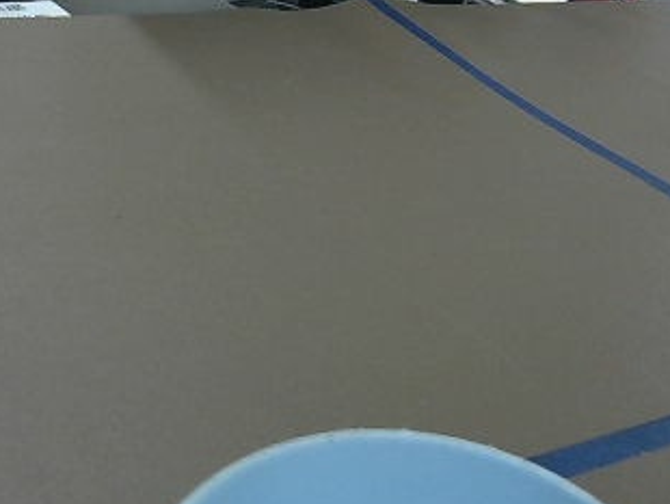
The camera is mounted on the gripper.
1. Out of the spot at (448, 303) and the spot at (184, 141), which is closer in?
the spot at (448, 303)
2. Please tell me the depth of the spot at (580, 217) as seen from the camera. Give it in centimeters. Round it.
42 cm
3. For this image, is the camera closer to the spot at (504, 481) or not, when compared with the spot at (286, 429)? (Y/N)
Y
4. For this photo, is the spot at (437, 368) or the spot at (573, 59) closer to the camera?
the spot at (437, 368)
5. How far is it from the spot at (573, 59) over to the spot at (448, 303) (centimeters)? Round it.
32 cm
